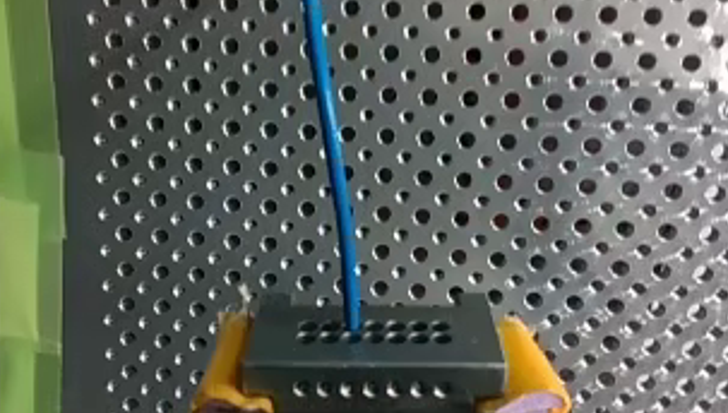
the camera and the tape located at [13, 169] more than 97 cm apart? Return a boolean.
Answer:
false
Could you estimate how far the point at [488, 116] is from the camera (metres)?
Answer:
0.360 m
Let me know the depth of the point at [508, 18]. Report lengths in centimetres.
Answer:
34.7 cm
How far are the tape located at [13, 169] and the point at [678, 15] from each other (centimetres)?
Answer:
34.4 cm
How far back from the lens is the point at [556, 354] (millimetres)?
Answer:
378 mm
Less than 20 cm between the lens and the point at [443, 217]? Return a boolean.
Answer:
false
